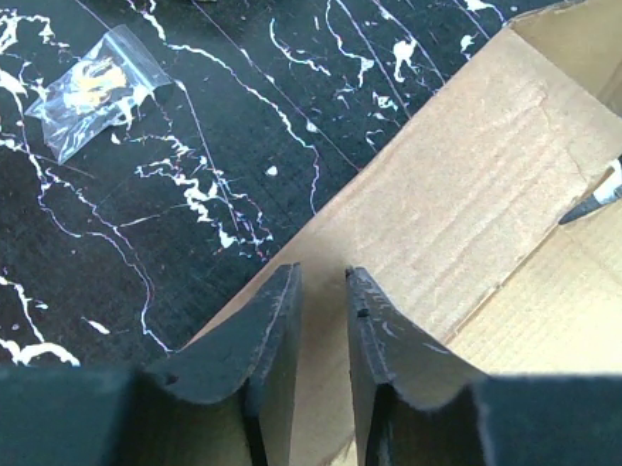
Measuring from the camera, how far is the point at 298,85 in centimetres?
25.5

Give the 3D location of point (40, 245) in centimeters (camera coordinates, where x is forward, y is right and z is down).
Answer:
(25.3, -12.2, 0.6)

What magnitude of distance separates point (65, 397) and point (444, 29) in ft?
0.834

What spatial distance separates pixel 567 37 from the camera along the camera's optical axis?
0.166 meters

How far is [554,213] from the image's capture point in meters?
0.150

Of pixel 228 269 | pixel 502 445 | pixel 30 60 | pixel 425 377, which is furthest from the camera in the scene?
pixel 30 60

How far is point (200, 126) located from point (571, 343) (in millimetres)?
188

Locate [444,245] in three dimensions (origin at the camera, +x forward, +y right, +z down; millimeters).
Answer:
(151, 37, 3)

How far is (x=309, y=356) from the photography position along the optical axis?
0.153m

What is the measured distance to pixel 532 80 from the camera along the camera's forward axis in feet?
0.513

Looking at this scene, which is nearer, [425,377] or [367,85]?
[425,377]

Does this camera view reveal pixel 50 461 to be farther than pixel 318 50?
No

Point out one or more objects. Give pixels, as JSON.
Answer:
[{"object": "small clear plastic bag", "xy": [94, 92]}]

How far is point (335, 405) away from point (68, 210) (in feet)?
0.545

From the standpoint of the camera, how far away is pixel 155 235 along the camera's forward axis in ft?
0.820

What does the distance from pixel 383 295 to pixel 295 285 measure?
0.028 metres

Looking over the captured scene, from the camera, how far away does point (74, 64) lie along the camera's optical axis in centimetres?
26.5

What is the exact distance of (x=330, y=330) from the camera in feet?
0.500
